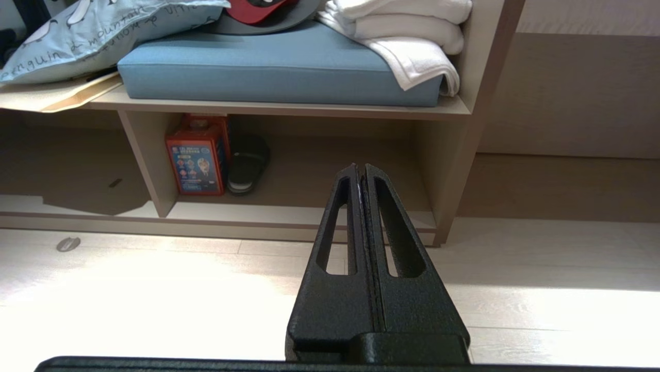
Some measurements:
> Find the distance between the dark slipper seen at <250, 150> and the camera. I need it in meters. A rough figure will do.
1.10 m.
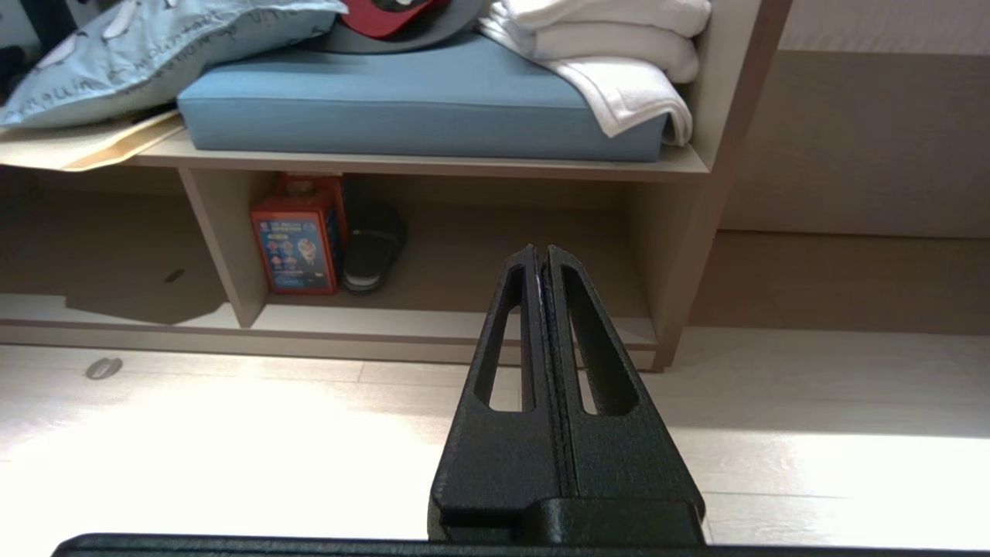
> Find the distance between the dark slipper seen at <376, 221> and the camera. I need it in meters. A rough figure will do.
1.11 m.
